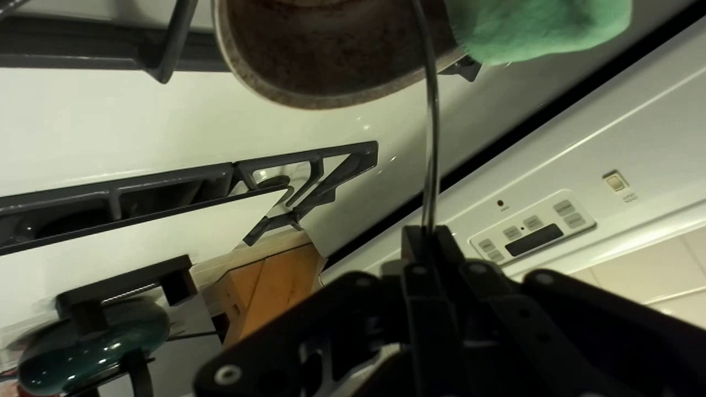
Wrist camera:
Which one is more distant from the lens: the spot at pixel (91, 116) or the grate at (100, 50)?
The spot at pixel (91, 116).
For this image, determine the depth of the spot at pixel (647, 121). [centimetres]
Roughly 36.4 cm.
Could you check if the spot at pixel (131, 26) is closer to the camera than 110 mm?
No.
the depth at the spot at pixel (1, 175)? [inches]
Roughly 10.6 in.
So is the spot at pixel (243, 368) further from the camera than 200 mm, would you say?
No.
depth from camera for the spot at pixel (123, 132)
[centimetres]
Roughly 28.8 cm.
